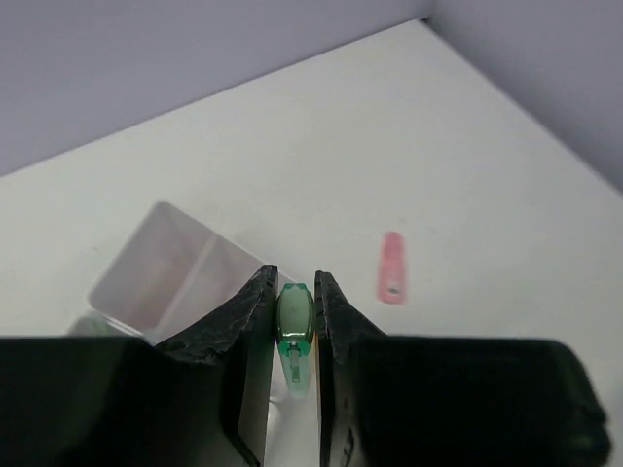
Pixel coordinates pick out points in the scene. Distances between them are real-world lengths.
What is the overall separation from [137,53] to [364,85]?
1.017 ft

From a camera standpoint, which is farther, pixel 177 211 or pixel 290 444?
pixel 290 444

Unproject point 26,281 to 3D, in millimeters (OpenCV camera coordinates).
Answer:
(-292, 46, 387)

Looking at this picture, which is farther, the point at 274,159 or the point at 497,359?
the point at 274,159

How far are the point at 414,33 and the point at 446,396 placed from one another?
2.370 ft

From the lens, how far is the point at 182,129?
1.631 feet

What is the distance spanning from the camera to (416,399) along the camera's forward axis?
0.102 feet

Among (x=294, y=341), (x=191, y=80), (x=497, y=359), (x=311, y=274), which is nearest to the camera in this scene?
(x=497, y=359)

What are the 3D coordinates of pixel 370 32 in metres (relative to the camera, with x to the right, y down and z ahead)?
(0.097, -0.336, 0.623)

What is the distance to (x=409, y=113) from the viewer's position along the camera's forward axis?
549mm

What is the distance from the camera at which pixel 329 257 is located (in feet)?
1.416

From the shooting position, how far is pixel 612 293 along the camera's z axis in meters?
0.442

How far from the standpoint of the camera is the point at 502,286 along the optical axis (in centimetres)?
43.3

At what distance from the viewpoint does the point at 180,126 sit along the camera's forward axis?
0.499m

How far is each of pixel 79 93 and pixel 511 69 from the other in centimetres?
61.6

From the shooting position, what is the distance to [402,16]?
25.11 inches

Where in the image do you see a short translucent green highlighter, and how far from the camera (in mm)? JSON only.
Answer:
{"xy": [294, 316], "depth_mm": 112}

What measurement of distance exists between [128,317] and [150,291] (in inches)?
1.10
